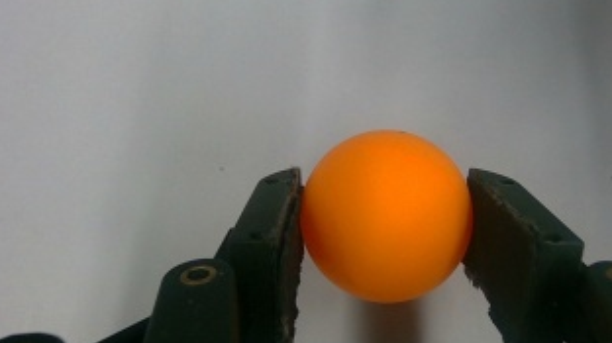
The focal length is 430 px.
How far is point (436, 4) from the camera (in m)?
0.17
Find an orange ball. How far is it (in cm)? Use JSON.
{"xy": [385, 200], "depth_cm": 7.5}
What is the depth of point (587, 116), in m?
0.15
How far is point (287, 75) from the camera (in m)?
0.17
